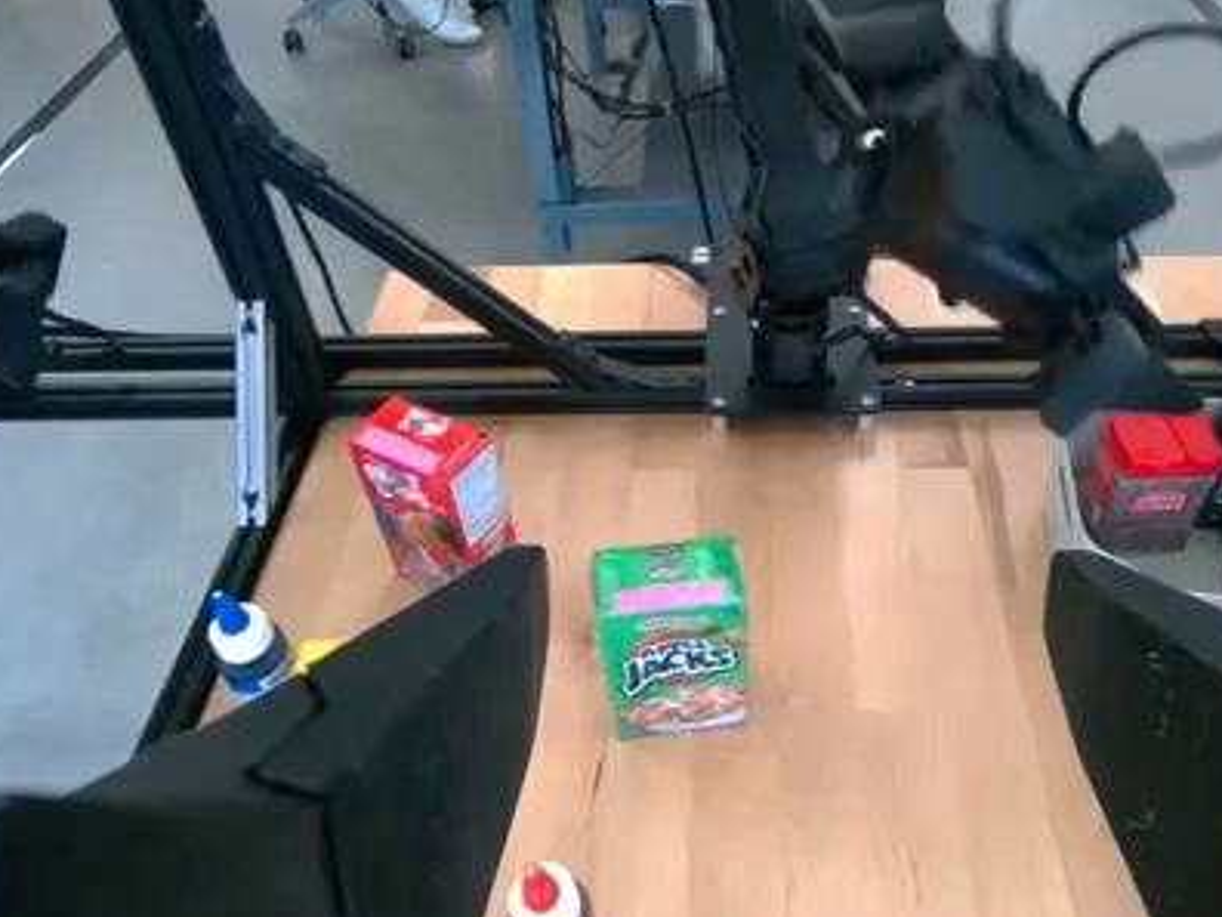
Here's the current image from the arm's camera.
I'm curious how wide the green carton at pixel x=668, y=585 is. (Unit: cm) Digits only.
7.3
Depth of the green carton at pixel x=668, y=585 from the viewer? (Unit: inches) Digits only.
18.9
